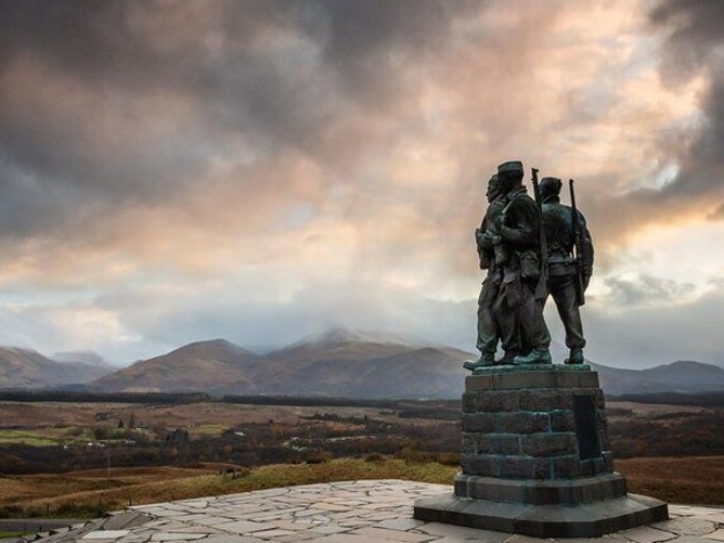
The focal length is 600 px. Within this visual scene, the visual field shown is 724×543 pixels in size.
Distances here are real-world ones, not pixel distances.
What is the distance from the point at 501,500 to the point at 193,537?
14.3 ft

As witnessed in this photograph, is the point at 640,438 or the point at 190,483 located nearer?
the point at 190,483

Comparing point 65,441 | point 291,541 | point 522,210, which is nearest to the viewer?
point 291,541

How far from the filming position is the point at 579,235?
33.0 ft

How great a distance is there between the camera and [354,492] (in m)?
12.6

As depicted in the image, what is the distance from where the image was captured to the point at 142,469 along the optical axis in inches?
1839

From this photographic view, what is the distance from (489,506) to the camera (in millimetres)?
8446

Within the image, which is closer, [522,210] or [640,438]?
[522,210]

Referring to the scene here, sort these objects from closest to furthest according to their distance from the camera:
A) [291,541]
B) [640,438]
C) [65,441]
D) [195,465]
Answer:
[291,541], [640,438], [195,465], [65,441]

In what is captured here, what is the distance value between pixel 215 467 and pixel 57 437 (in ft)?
120

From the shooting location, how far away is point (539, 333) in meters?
9.36

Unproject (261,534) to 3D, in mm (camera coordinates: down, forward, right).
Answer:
(3673, 8249, -1398)

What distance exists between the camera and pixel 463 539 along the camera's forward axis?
7.69m

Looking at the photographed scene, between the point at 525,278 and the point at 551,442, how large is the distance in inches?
98.7

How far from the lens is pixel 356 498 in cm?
1175

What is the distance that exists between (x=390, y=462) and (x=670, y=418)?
25.0m

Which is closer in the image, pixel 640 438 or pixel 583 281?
pixel 583 281

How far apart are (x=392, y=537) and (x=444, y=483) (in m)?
8.75

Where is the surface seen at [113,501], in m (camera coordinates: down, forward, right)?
(9.20, 23.42, -9.94)

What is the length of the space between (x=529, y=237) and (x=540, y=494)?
3.78 m

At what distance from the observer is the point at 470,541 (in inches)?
298

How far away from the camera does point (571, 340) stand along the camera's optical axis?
9933 mm

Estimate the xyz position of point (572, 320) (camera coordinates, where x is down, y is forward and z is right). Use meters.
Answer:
(0.81, 10.06, 3.47)
